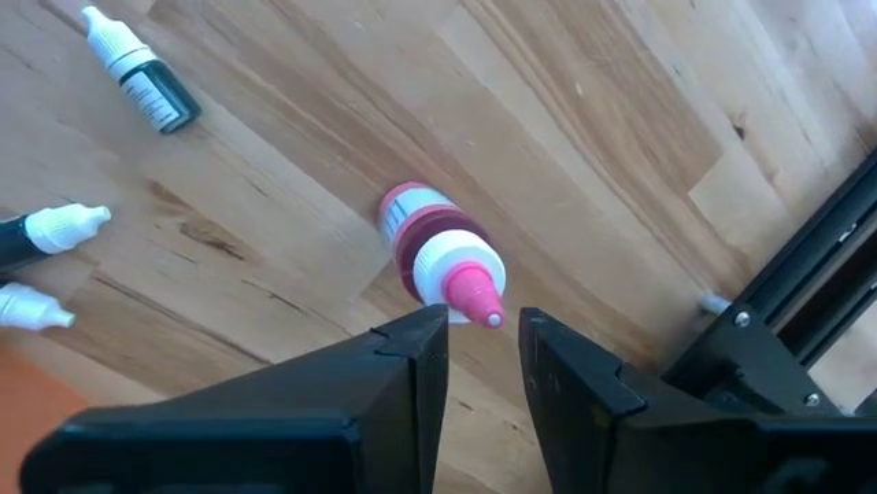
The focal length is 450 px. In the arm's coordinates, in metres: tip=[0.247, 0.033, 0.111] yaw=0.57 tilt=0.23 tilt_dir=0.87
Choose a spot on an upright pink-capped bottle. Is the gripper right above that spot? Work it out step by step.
Upright pink-capped bottle: at (439, 254)
Going straight down, the gripper lands at: (479, 306)
Offset right in the picture ≈ -0.007 m
Offset up in the picture ≈ 0.009 m
Picture right, in the arm's axes = (cos(yaw), sin(yaw)) = (cos(0.57), sin(0.57)) = (0.842, 0.540)
Picture up, in the arm's axes = (-sin(yaw), cos(yaw)) = (-0.540, 0.842)
Move = offset right · picture right + offset up · picture up = -0.007 · (0.842, 0.540) + 0.009 · (-0.540, 0.842) = (-0.011, 0.004) m
New position = tip + move = (0.247, 0.033) + (-0.011, 0.004) = (0.236, 0.037) m
Length of the move = √((-0.011)² + 0.004²) = 0.012 m
Lined up (within 0.02 m)? 0.012 < 0.02, so yes
